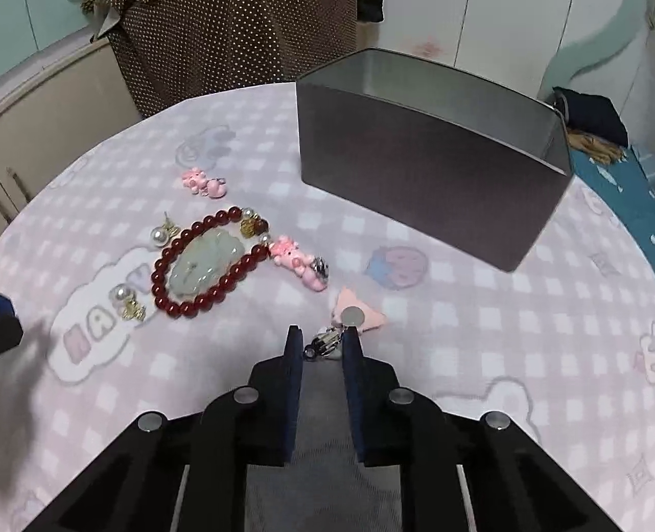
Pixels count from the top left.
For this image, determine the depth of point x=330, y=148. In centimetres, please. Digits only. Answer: 16.3
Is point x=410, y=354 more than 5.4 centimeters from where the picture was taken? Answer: yes
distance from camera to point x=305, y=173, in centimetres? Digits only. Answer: 18.8
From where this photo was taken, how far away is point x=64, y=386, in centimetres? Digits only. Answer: 10.9
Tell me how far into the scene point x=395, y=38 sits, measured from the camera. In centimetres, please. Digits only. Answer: 99.6
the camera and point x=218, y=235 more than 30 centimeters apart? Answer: no
